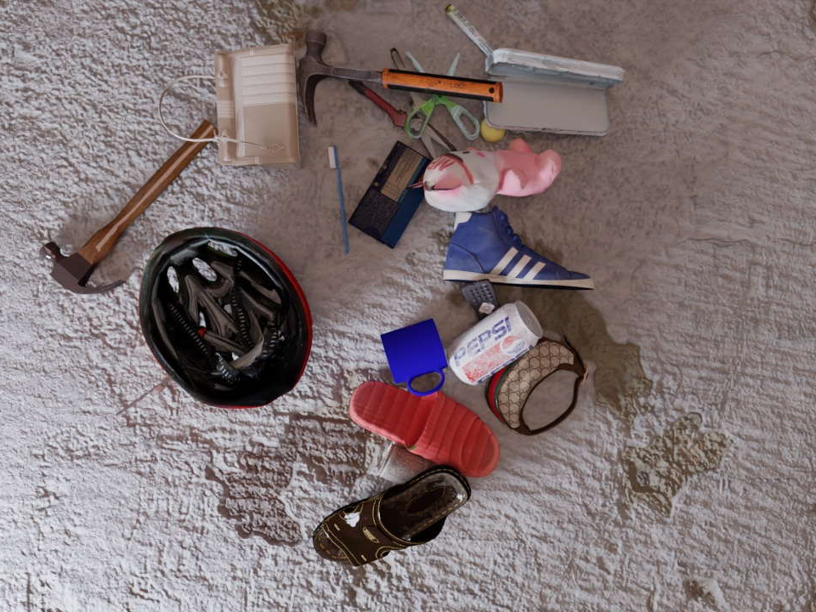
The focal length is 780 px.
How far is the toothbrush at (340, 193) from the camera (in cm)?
120.4
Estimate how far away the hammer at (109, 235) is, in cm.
116.3
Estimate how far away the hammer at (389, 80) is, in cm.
116.2
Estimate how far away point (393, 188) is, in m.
1.194
